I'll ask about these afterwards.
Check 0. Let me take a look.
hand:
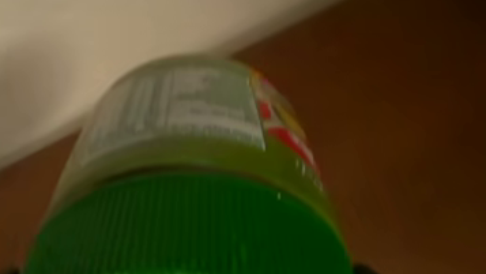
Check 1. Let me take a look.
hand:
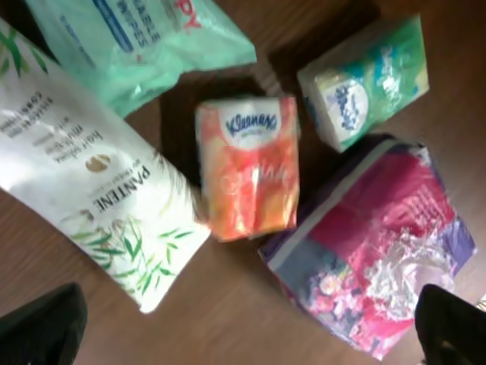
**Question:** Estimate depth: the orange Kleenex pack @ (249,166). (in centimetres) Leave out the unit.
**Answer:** 17.6

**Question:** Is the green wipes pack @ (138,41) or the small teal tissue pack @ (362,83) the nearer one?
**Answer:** green wipes pack

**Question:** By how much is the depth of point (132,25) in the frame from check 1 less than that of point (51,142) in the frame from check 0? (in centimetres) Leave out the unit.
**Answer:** 19.0

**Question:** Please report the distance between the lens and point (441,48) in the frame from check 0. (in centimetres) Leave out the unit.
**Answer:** 39.5

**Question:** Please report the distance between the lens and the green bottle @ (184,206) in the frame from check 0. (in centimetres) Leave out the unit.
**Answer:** 6.8

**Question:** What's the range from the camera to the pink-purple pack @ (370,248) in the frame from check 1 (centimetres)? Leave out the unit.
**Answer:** 19.5

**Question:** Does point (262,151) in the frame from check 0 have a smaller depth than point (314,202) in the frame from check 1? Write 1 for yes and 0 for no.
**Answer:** 1

